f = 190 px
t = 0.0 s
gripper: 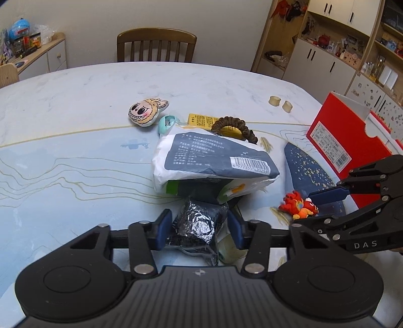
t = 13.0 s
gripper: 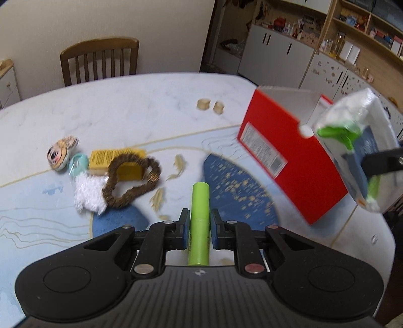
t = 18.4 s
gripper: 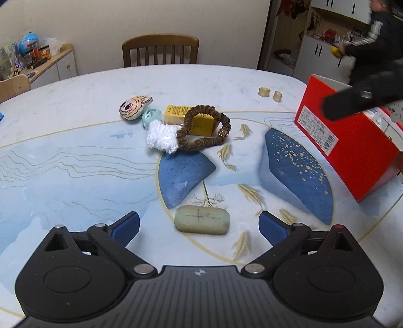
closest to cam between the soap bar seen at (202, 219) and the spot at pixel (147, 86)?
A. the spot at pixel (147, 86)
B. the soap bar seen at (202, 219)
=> B
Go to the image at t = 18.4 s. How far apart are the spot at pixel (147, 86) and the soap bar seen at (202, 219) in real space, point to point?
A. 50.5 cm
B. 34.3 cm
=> B
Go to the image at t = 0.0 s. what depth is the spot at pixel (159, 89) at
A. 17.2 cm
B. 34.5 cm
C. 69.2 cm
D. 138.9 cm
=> B
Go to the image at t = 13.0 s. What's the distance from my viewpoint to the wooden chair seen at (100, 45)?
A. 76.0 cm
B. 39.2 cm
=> A
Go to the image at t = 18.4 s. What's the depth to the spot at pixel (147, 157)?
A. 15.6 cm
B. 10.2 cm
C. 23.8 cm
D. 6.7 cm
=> C
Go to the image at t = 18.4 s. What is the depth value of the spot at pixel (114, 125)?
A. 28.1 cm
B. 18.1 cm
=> A
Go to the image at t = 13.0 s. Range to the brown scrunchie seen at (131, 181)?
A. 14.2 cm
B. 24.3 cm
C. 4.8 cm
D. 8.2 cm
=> B
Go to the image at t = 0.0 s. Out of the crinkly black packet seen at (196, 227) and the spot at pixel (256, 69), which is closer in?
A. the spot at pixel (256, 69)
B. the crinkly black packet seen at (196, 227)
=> B
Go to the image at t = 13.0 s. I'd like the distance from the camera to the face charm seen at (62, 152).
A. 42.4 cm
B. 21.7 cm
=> B
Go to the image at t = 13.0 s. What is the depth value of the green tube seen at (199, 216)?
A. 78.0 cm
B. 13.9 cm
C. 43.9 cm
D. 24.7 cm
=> B
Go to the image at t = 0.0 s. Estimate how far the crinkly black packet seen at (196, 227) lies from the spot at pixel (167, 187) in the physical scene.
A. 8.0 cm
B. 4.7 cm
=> B
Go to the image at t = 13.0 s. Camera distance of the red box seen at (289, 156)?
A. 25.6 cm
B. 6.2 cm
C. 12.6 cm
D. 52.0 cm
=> A
